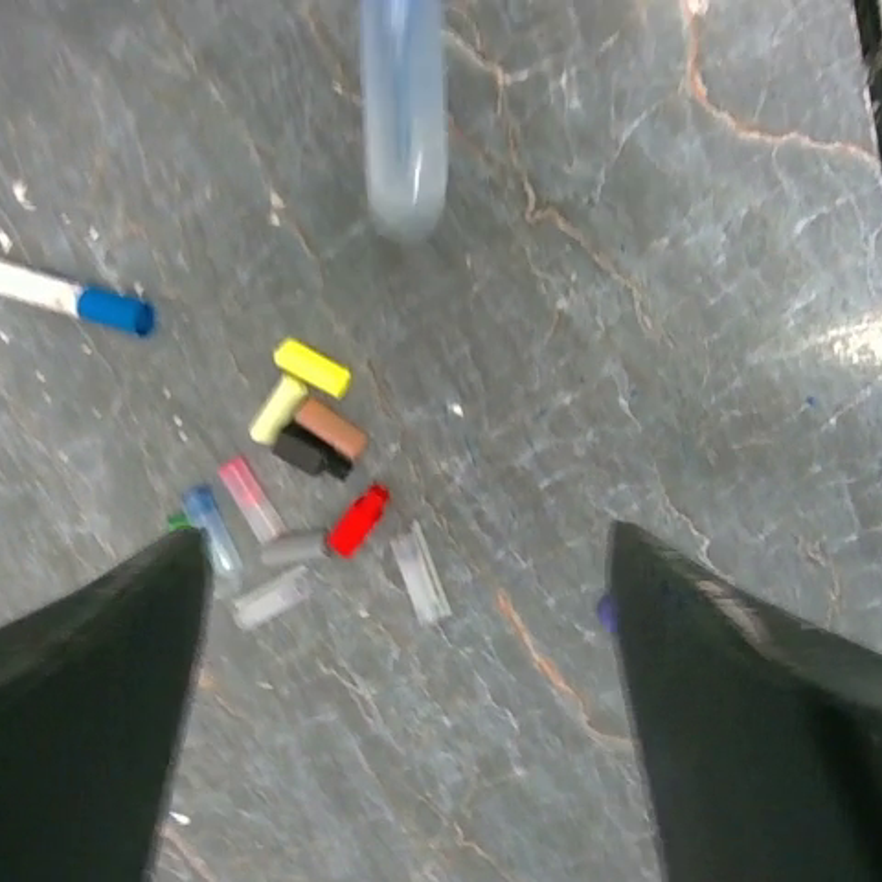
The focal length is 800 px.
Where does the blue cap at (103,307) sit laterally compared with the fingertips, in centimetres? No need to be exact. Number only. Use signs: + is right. -13
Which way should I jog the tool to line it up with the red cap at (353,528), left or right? left
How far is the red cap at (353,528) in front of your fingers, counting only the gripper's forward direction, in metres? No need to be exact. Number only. 0.10
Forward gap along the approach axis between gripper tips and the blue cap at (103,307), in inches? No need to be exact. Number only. 7
